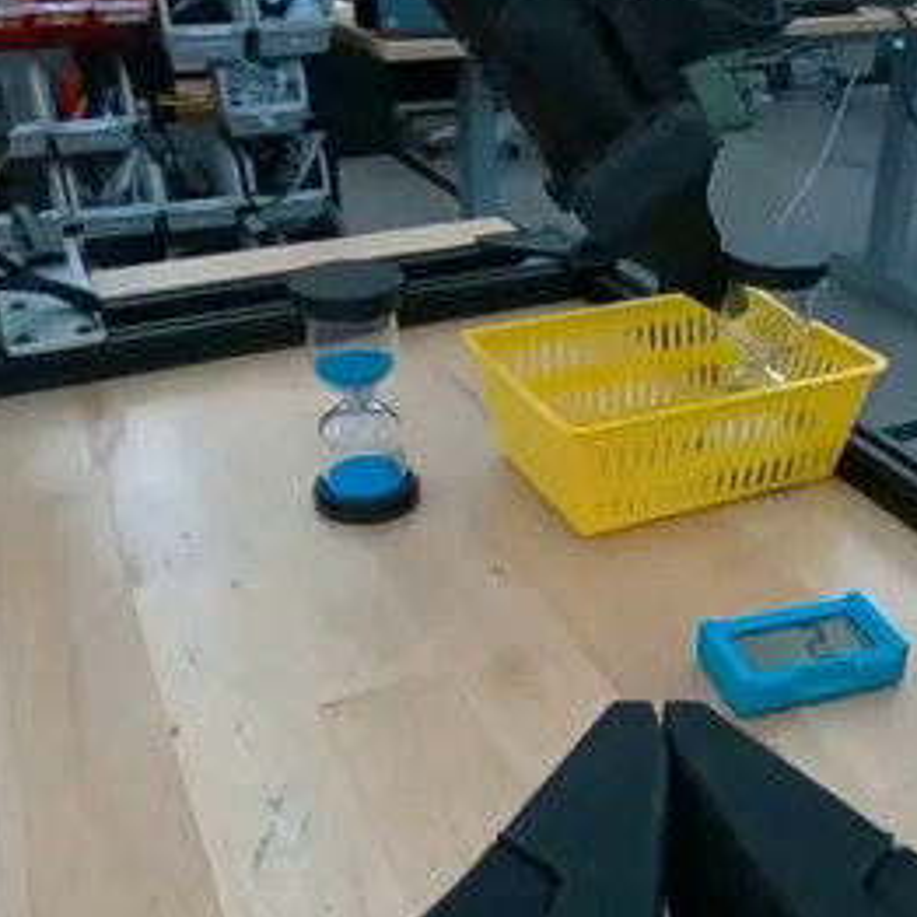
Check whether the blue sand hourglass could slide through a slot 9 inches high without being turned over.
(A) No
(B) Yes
(B)
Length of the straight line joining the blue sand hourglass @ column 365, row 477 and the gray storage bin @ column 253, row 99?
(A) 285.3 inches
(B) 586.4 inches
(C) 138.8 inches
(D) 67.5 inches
(D)
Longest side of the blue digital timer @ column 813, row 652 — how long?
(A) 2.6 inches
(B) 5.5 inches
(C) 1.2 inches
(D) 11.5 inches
(A)
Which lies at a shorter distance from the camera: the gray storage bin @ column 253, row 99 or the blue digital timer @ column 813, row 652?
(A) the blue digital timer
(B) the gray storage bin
(A)
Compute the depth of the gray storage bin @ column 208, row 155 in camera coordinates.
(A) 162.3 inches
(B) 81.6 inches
(B)
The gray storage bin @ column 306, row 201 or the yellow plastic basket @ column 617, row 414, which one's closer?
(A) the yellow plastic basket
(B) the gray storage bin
(A)
